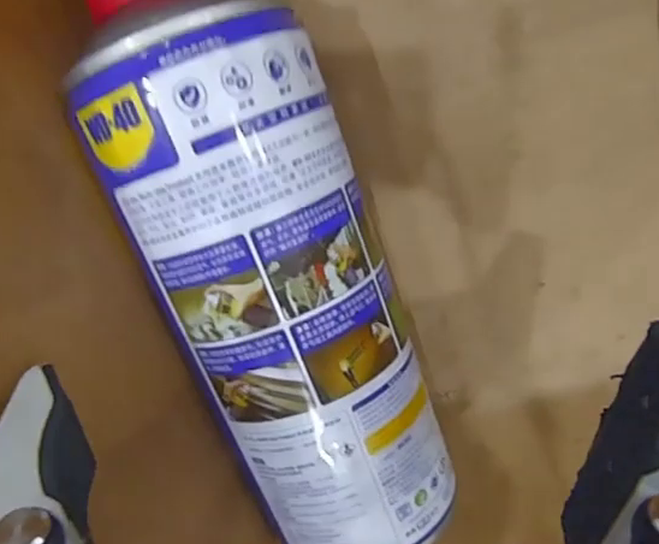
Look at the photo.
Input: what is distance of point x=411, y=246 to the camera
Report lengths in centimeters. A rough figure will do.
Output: 20
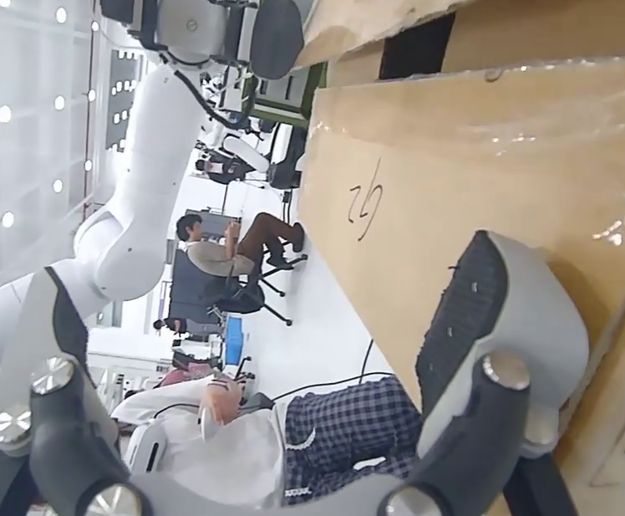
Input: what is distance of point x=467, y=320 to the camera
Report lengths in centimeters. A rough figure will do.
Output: 9
